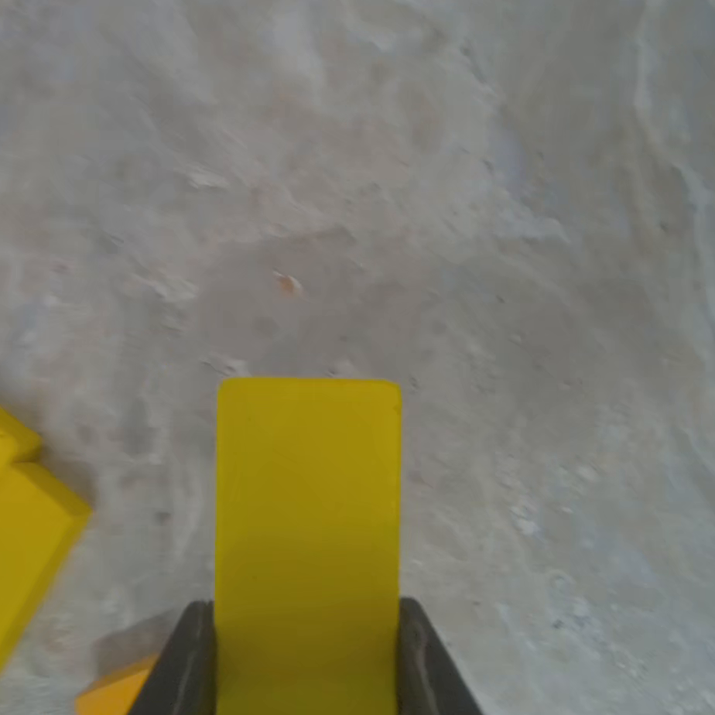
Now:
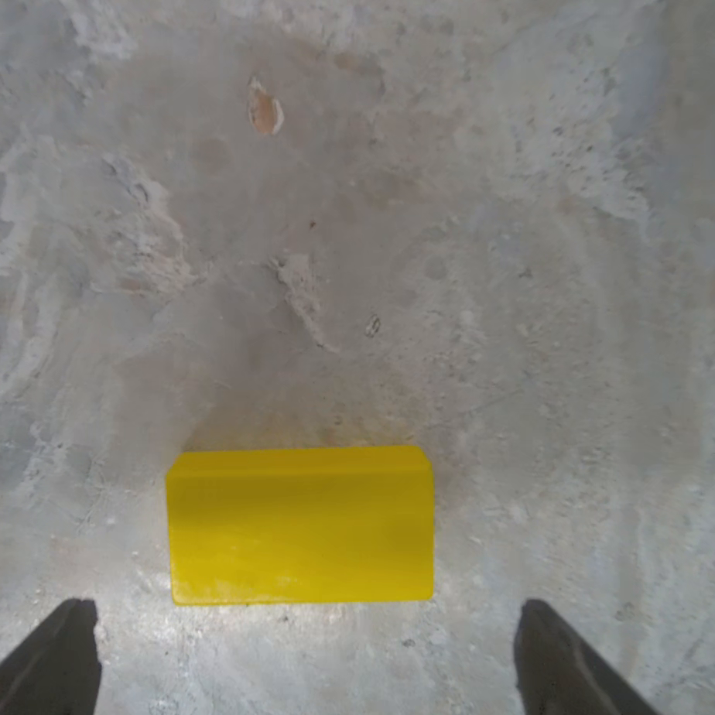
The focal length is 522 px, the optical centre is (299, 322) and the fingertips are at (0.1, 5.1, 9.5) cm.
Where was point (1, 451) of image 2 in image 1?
[192, 592]
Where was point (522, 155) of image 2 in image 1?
[457, 232]
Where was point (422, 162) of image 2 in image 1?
[396, 267]
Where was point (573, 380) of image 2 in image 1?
[573, 355]
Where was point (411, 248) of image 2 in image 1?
[414, 322]
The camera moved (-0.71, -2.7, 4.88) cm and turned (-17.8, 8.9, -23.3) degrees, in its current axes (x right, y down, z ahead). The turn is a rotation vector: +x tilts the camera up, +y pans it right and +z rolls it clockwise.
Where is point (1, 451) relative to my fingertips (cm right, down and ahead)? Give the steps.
In image 1: (192, 592)
Lens distortion: small, but non-square pixels can throw off triangulation
Depth ≈ 13.3 cm
Right of the camera ≈ -7.6 cm
Down from the camera ≈ 3.0 cm
Offset = (right, down, depth) − fingertips = (-7.6, 3.0, 13.3) − (0.1, 5.1, 9.5) = (-7.7, -2.1, 3.8) cm
If I closed now, would that point be between the fingertips? no
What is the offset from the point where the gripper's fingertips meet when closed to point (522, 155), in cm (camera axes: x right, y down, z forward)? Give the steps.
In image 1: (457, 232)
Lens distortion: small
With the camera's turn undone = (457, 232) rotated by (17.8, -8.9, 23.3) degrees = (440, 122)
Disparity in x = 440 − 522 = -82 px
Pixels from centre = 440 − 299 = 141 px
Depth = (focal length × move right − pixels from centre × move ahead) ÷ disparity = (522 × (-0.71) − 141 × 4.88) ÷ (-82) = (-370.62 − 688.08) ÷ (-82) = -1058.7 ÷ (-82) = 12.9 cm
Right of the camera ≈ 5.5 cm
Down from the camera ≈ -3.9 cm
Offset = (right, down, depth) − fingertips = (5.5, -3.9, 12.9) − (0.1, 5.1, 9.5) = (5.4, -9.0, 3.4) cm
If I closed now, would that point be between the fingertips? no
